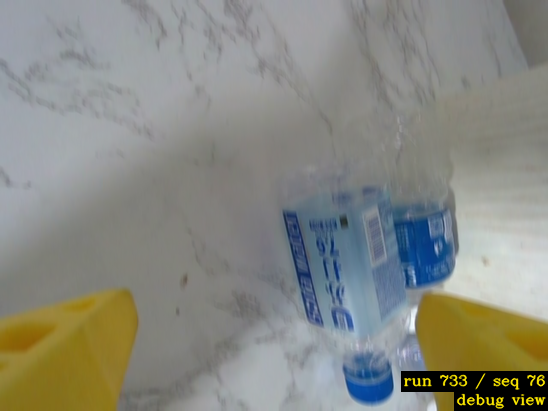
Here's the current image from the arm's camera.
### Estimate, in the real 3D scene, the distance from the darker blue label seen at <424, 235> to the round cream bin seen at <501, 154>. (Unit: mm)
Approximately 78 millimetres.

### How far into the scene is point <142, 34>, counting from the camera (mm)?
Approximately 168 millimetres.

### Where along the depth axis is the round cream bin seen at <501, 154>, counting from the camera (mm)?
Approximately 225 millimetres.

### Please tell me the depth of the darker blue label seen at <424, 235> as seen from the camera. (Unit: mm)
Approximately 218 millimetres.

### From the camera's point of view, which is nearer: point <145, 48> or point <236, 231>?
Point <145, 48>.

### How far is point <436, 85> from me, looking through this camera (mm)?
Approximately 338 millimetres.

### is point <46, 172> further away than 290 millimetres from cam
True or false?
False.

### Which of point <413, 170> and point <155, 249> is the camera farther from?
Point <413, 170>.

